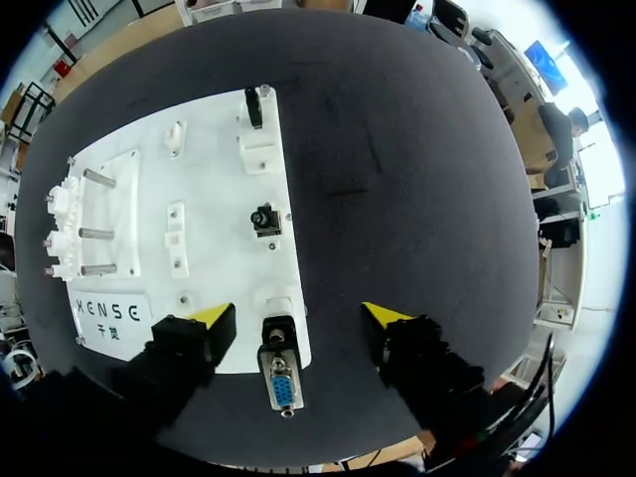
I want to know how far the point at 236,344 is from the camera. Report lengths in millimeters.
The depth of the point at 236,344 is 145mm.

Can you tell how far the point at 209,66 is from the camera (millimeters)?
The z-distance from the camera to the point at 209,66 is 169mm.

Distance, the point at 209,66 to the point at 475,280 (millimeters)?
The direct distance between the point at 209,66 and the point at 475,280 works out to 401mm.

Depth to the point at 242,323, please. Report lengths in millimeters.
The distance from the camera to the point at 242,323 is 147mm.

